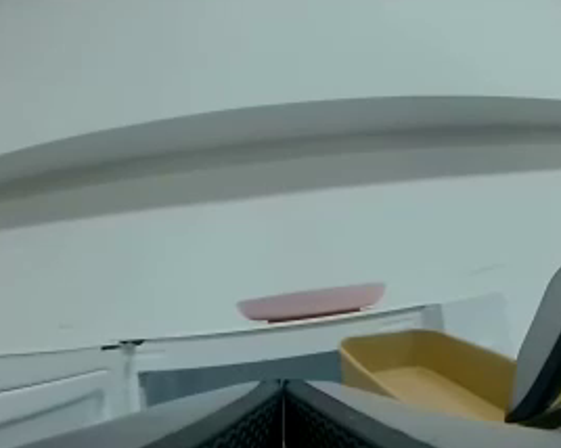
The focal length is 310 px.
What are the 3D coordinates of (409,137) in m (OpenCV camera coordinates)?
(0.368, -0.249, 0.849)

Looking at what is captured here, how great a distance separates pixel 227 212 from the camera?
2.597 ft

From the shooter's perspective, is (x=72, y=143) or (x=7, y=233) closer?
(x=72, y=143)

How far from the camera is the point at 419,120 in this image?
0.81m

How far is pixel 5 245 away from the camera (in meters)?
0.77

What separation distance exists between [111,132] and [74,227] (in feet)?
0.96

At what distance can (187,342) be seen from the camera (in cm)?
30.5

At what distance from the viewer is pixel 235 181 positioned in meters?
0.81

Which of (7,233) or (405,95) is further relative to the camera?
(7,233)

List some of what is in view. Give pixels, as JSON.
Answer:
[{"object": "yellow container", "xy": [436, 363]}]

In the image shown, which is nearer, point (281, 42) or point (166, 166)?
point (281, 42)

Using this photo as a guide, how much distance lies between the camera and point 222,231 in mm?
779

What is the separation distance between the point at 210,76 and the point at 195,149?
0.20 metres

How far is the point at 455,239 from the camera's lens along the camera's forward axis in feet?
2.53

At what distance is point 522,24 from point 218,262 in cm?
124.9

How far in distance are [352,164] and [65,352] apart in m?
0.76

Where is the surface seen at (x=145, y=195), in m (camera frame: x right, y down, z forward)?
(-0.361, -0.075, 0.806)

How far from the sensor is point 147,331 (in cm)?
71.1
